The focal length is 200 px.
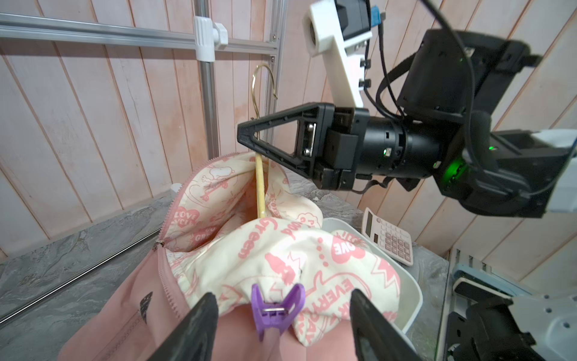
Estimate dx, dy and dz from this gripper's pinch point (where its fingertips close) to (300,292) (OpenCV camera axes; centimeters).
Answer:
(1.0, 1.2, 2.9)

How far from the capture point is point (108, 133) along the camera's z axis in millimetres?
469

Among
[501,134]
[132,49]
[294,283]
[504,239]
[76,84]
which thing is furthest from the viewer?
[504,239]

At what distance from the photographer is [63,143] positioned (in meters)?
0.417

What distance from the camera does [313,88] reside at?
0.694 m

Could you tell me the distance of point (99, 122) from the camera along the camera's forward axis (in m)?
0.451

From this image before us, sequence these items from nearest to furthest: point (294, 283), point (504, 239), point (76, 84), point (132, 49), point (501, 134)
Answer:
point (294, 283) → point (501, 134) → point (76, 84) → point (132, 49) → point (504, 239)

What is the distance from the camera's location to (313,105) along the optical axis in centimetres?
17.2

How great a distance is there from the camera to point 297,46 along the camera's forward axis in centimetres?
67.7

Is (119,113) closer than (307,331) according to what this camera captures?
No

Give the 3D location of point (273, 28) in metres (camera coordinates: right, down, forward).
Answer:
(-0.034, -0.494, 0.681)

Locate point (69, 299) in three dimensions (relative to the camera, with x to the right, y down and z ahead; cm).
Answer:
(-37.7, 18.9, 35.4)

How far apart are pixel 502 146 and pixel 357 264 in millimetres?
180

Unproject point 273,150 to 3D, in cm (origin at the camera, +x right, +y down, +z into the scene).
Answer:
(-0.9, -3.0, 18.6)

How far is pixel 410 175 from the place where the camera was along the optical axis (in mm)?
203

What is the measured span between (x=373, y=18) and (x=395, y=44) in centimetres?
47.7

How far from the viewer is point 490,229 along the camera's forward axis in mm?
520

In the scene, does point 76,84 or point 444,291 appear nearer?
point 76,84

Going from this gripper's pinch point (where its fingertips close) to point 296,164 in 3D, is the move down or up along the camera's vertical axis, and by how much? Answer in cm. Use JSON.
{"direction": "up", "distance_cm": 6.8}

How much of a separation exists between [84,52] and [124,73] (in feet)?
0.220

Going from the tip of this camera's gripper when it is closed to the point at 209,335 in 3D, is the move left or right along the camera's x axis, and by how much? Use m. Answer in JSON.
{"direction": "left", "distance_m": 0.030}

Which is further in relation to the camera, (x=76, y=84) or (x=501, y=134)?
(x=76, y=84)

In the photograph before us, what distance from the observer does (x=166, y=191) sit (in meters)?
0.621

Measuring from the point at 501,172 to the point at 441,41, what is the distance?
0.116 m

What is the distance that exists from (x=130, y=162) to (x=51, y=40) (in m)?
0.254

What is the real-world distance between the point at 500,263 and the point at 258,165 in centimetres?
71.3

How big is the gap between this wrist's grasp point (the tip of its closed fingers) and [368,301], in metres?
0.038
